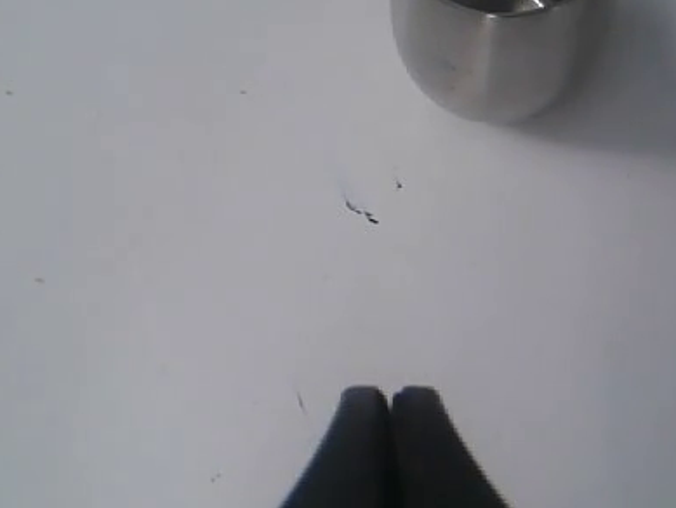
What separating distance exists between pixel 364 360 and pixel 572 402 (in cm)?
6.8

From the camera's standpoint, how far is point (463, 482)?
0.090 m

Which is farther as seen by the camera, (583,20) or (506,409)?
(506,409)

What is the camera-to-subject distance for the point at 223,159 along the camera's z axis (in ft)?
1.051

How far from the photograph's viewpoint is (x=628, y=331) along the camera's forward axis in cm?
27.7

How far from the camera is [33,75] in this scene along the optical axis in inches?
13.58

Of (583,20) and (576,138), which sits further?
(576,138)

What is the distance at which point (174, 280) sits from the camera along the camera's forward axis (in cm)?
30.4

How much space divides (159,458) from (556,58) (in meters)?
0.179

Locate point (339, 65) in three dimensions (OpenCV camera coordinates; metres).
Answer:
(0.001, -0.073, 0.329)

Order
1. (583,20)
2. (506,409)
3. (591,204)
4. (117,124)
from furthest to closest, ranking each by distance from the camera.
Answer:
(117,124) → (591,204) → (506,409) → (583,20)

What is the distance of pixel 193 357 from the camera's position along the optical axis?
0.293 metres

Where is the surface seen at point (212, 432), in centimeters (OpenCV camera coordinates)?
(-4.0, 5.8, 28.3)

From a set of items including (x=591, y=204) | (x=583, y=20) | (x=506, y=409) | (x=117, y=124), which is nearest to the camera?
(x=583, y=20)

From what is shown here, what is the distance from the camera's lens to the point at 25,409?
0.965 feet

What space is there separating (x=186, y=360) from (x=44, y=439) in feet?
0.169

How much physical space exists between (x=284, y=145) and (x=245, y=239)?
0.040 metres

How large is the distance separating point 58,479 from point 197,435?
1.81 inches

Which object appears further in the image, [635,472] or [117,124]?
[117,124]

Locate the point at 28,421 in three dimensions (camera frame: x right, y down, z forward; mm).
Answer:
(-102, 55, 292)

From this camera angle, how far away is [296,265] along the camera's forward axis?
0.301 meters

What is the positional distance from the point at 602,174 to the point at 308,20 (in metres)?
0.130

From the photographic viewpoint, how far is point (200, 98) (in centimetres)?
33.1
